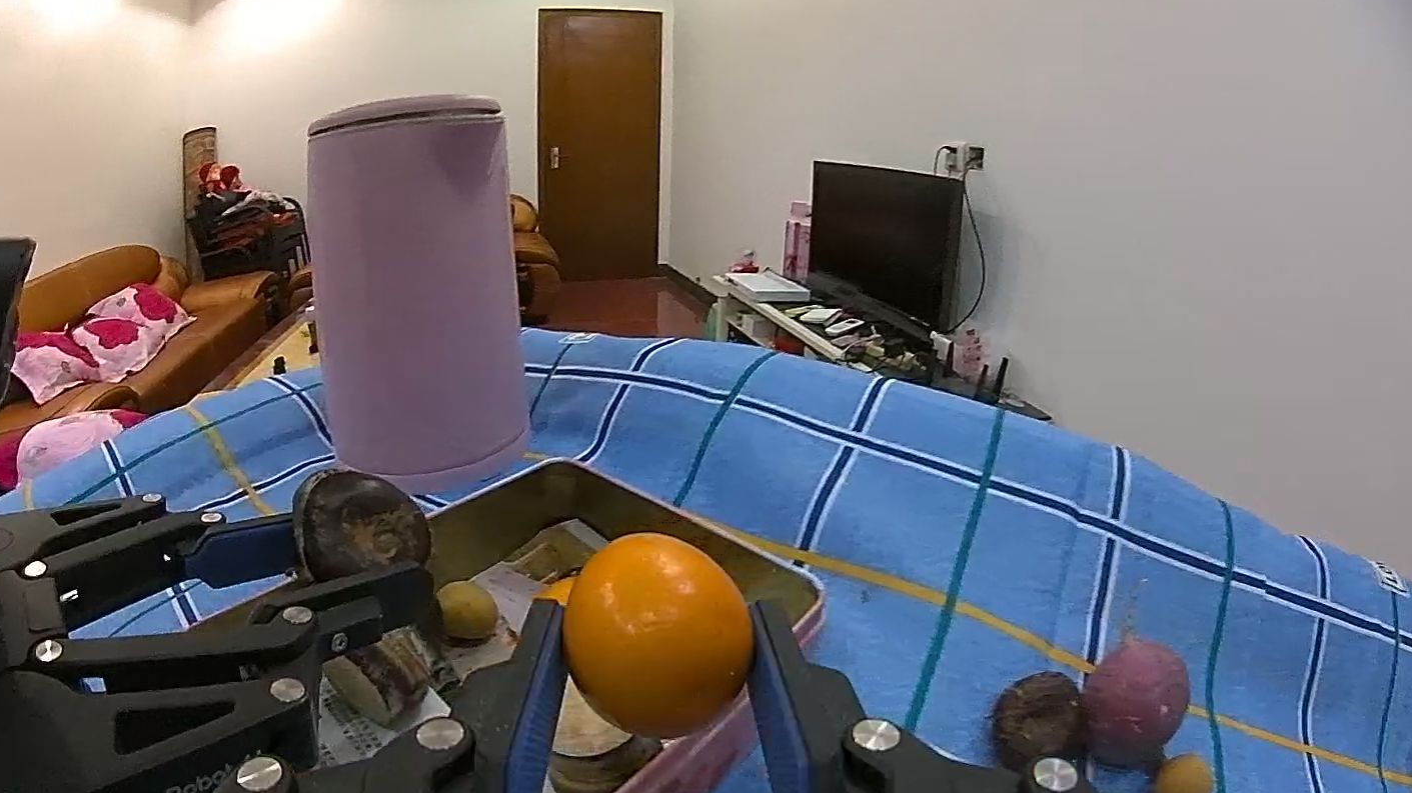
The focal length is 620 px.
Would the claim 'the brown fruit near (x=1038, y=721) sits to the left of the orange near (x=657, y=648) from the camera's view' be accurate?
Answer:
No
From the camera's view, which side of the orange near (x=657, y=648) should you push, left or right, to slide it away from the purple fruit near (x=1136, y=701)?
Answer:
Right
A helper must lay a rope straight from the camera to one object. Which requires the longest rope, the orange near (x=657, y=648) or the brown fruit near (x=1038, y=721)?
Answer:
The brown fruit
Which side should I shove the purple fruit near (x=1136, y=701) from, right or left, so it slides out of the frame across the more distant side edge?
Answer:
Right
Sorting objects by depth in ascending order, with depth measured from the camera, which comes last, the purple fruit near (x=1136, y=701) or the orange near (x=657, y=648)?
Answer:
The purple fruit
